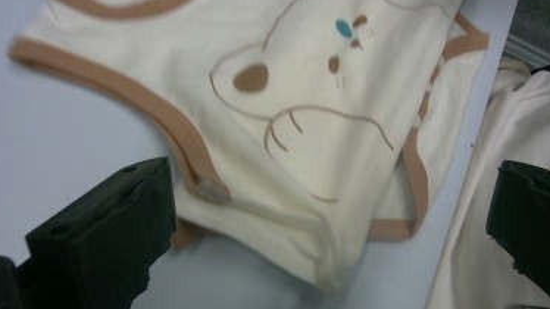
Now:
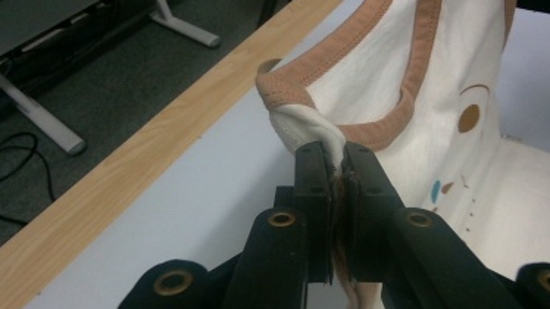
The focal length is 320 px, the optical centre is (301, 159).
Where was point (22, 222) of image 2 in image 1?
out of view
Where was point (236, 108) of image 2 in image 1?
out of view
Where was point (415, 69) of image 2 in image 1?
out of view
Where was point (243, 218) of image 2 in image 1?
out of view
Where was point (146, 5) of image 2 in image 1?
out of view
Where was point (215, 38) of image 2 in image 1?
out of view
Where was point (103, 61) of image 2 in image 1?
out of view
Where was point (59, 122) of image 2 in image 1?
out of view
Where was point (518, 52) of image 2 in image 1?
out of view
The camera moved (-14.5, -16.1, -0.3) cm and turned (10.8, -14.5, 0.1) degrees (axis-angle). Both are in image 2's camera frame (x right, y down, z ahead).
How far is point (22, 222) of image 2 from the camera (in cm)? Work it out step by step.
In image 1: out of view, so can't triangulate
Depth by eye ≈ 108.8 cm
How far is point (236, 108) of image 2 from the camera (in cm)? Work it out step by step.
In image 1: out of view, so can't triangulate
Depth by eye ≈ 38.2 cm
